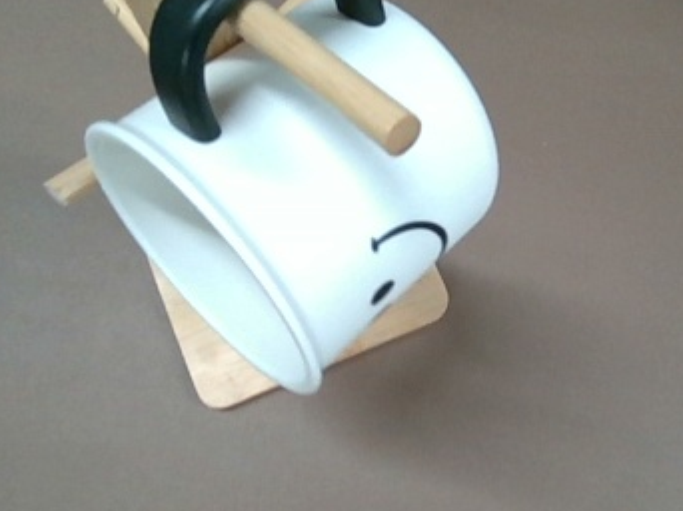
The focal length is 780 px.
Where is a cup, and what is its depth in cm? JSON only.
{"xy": [286, 226], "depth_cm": 18.9}
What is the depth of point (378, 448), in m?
0.47
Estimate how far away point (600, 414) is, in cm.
48.0
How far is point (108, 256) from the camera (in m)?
0.48
